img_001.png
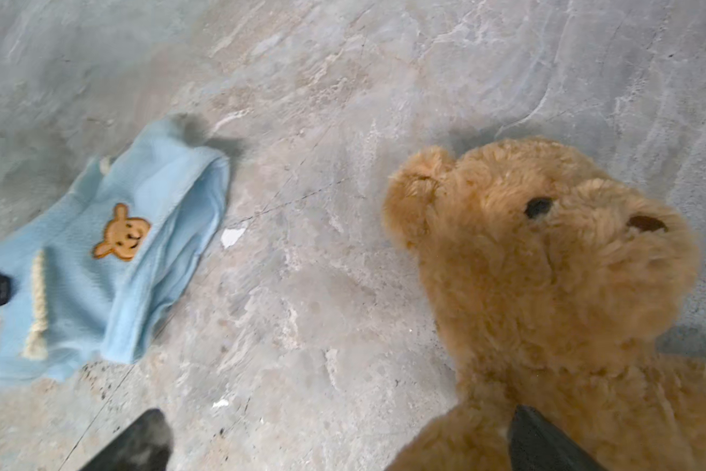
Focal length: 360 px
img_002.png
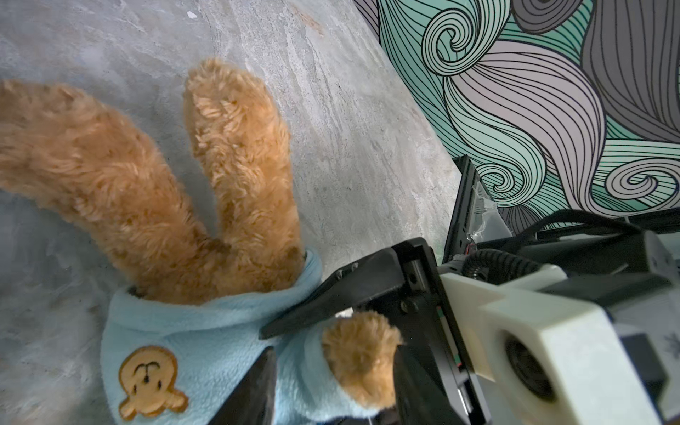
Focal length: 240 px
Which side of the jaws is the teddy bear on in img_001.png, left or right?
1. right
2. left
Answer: 1
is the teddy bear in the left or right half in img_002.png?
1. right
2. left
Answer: 2
